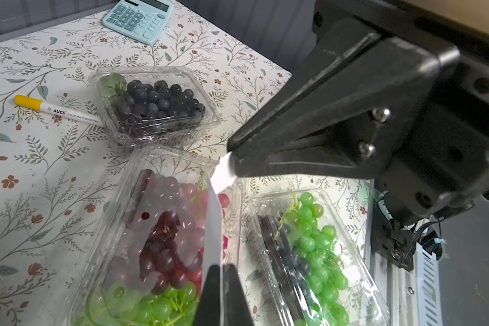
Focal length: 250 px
(1) Distance of the yellow-capped pen at (25, 102) from the gripper fingertips, in millimetres? Format: JSON
Solution: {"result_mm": 411}
